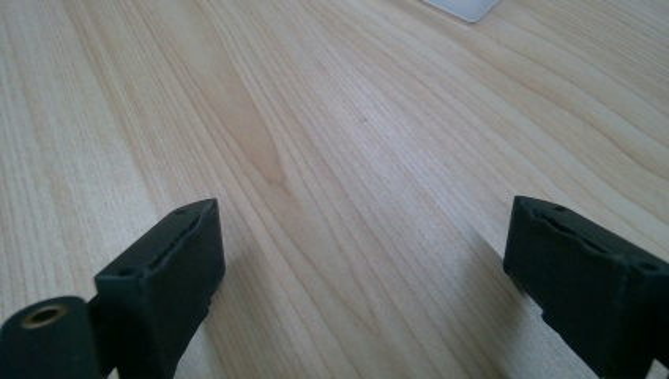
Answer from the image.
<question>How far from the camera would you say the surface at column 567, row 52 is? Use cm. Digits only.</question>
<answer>14.4</answer>
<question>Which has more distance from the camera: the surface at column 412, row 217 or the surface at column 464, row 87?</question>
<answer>surface at column 464, row 87</answer>
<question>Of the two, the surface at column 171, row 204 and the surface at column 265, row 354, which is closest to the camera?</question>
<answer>surface at column 265, row 354</answer>
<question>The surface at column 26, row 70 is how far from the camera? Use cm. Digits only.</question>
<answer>13.9</answer>
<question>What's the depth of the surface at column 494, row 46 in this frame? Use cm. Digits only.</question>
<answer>14.6</answer>
